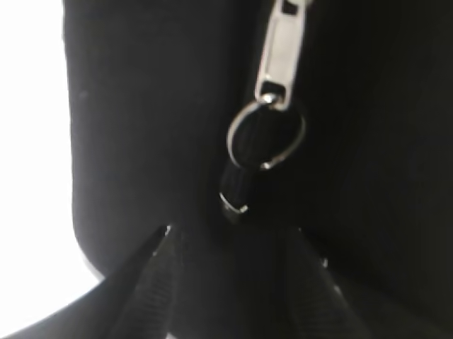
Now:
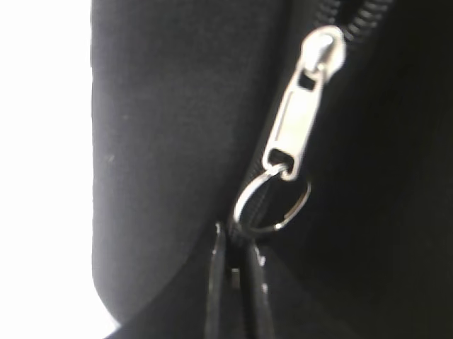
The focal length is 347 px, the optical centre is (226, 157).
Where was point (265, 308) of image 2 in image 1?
on the gripper
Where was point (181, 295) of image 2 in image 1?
on the gripper
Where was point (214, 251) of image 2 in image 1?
on the gripper
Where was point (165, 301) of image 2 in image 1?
on the gripper
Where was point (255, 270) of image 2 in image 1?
on the gripper
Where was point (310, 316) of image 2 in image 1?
on the gripper
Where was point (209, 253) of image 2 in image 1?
on the gripper
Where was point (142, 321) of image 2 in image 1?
on the gripper
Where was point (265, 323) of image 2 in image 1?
on the gripper
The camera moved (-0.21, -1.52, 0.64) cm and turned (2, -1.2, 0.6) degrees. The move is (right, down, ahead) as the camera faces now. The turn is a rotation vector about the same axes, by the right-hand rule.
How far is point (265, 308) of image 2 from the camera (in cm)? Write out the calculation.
Match in image 1: it moves with the camera, so can't triangulate
Estimated depth ~ 7.1 cm
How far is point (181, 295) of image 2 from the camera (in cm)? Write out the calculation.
Match in image 1: it moves with the camera, so can't triangulate
Estimated depth ~ 7.6 cm
